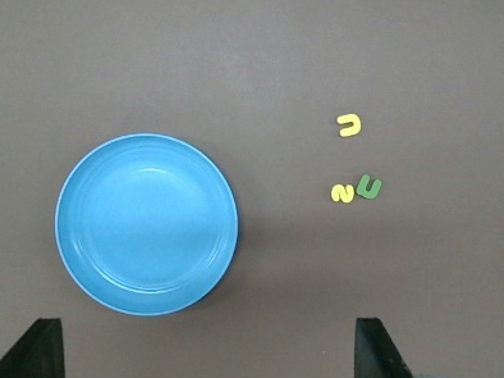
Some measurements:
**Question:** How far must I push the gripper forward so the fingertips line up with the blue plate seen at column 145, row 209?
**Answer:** 38.8 centimetres

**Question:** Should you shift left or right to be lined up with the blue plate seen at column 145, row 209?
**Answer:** Left

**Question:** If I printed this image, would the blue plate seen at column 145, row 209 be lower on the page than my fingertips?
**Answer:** No

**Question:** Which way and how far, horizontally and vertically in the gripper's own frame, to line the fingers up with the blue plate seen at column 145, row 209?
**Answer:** Left by 9.9 centimetres / down by 4.8 centimetres

